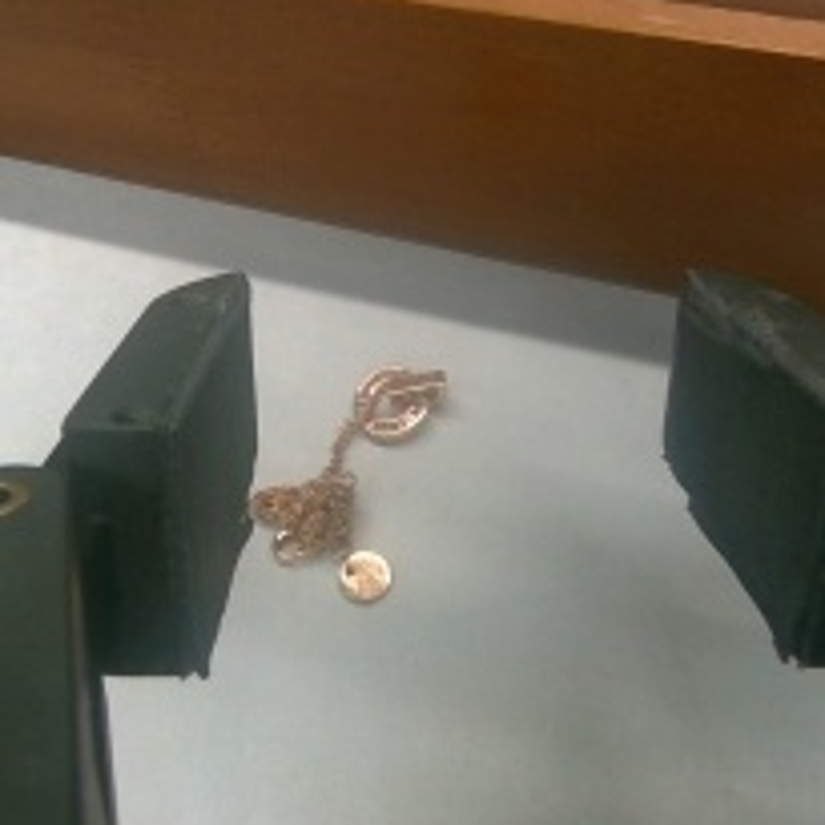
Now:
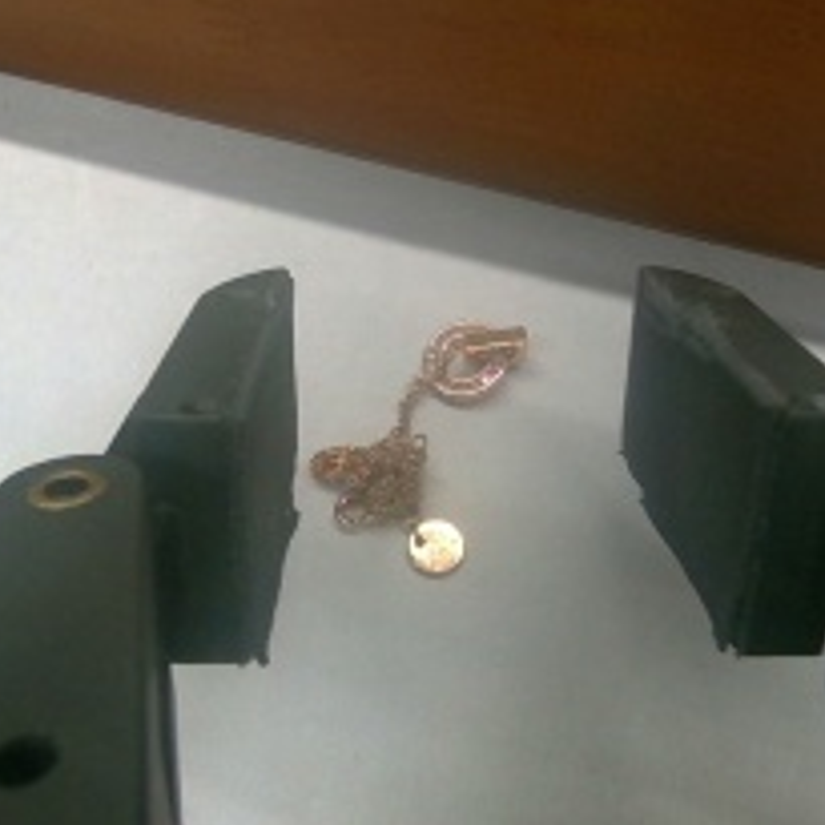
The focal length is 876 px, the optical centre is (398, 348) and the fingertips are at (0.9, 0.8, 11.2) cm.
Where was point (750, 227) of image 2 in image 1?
[648, 270]
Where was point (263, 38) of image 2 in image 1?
[199, 114]
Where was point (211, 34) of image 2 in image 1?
[152, 112]
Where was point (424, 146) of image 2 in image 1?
[351, 207]
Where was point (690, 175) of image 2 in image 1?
[588, 226]
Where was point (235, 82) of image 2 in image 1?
[178, 153]
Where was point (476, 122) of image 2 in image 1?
[395, 184]
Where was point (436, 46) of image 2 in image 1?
[351, 119]
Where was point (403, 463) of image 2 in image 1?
[332, 500]
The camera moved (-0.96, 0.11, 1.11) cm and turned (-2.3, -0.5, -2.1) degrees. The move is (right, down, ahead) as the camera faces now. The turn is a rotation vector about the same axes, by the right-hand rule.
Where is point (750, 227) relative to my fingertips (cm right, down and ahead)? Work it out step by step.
Match in image 1: (648, 270)
Lens distortion: small
With the camera's turn undone = (648, 270) rotated by (2.3, 0.5, 2.1) degrees = (661, 244)
Disparity in x = 661 - 750 = -89 px
Pixels from centre = 661 - 398 = 263 px
Depth = (focal length * move right - pixels from centre * move ahead) / disparity = (876 * (-0.96) - 263 * 1.11) / (-89) = (-840.96 - 291.93) / (-89) = -1132.89 / (-89) = 12.7 cm
Right of the camera = (x - centre x) * depth / focal length = (750 - 398) * 12.7 / 876 = 5.1 cm
Down from the camera = (y - centre y) * depth / focal length = (227 - 348) * 12.7 / 876 = -1.8 cm
Offset = (right, down, depth) - fingertips = (5.1, -1.8, 12.7) - (0.9, 0.8, 11.2) = (4.2, -2.6, 1.5) cm
Would the fingertips close on that exact spot? no
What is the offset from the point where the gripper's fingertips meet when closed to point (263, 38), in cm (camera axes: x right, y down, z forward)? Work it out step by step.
Match in image 1: (199, 114)
Lens distortion: small
With the camera's turn undone = (199, 114) rotated by (2.3, 0.5, 2.1) degrees = (214, 69)
Disparity in x = 214 - 263 = -49 px
Pixels from centre = 214 - 398 = -184 px
Depth = (focal length * move right - pixels from centre * move ahead) / disparity = (876 * (-0.96) - (-184) * 1.11) / (-49) = (-840.96 - (-204.24)) / (-49) = -636.72 / (-49) = 13.0 cm
Right of the camera = (x - centre x) * depth / focal length = (263 - 398) * 13.0 / 876 = -2.0 cm
Down from the camera = (y - centre y) * depth / focal length = (38 - 348) * 13.0 / 876 = -4.6 cm
Offset = (right, down, depth) - fingertips = (-2.0, -4.6, 13.0) - (0.9, 0.8, 11.2) = (-2.9, -5.4, 1.8) cm
Would the fingertips close on that exact spot? no
